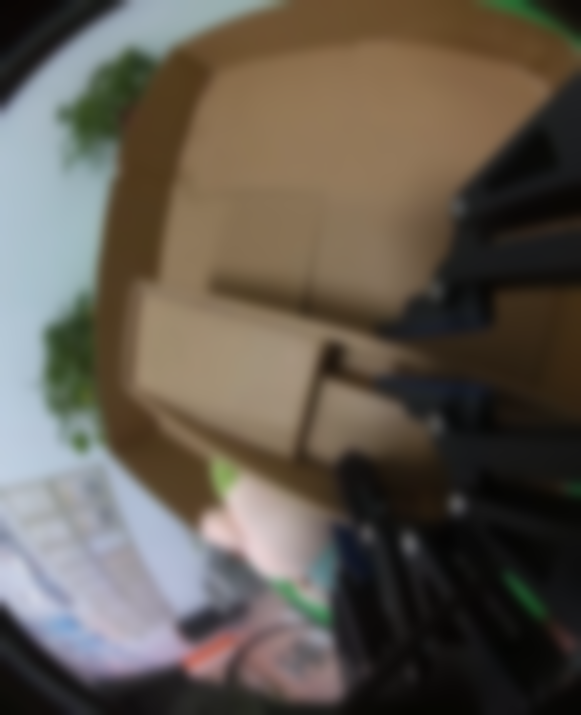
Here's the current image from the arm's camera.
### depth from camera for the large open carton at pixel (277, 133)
17.2 cm

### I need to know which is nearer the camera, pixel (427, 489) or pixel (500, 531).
pixel (500, 531)

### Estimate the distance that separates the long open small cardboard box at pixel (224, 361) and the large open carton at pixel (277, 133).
19.5 cm

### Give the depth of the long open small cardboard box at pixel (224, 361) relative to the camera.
14.3 cm

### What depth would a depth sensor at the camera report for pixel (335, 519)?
11.2 cm

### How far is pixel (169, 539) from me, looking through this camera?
140.1 cm

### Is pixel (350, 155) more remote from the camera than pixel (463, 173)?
yes

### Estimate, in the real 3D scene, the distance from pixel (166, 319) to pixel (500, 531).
18.6 cm

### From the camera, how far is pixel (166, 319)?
15.3 cm

